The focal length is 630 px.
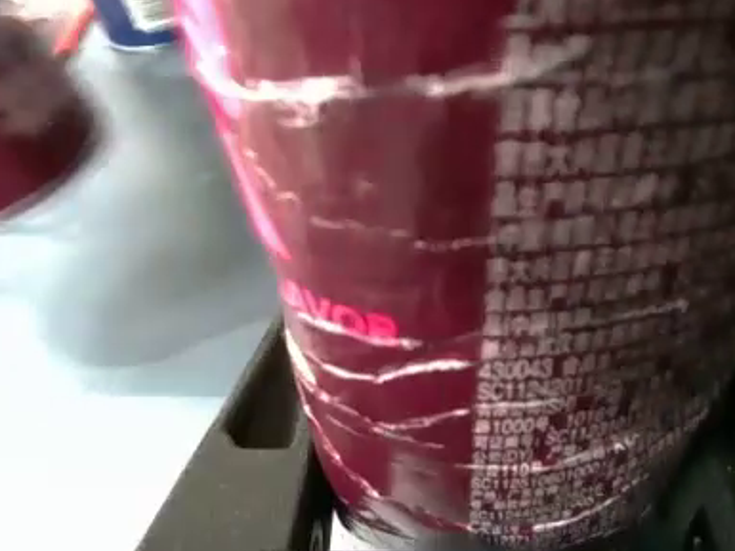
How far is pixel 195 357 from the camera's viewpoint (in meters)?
0.206

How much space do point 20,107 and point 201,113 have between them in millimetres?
147

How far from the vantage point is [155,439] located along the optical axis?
0.188 meters

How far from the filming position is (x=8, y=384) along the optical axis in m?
0.208

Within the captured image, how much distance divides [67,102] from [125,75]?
7.19 inches

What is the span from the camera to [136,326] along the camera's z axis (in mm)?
217

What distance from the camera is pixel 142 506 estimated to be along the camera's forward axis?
174 mm

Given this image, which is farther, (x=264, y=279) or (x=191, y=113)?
(x=191, y=113)

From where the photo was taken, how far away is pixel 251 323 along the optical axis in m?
0.212

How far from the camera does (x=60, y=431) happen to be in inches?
7.63

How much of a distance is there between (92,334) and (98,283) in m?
0.023

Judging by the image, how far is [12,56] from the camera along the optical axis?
15.5 cm

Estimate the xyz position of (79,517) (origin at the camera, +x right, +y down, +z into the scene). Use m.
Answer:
(-0.076, 0.065, 0.175)

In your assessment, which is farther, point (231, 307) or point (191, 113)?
point (191, 113)

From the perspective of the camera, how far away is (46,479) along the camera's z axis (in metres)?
0.184

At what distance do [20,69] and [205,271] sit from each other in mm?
90

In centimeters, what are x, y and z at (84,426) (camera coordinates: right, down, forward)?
(-8.2, 4.5, 19.4)

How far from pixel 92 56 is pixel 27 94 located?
22.3cm

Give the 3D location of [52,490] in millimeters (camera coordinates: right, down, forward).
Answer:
(-86, 59, 181)

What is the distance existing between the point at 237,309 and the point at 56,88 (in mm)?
84
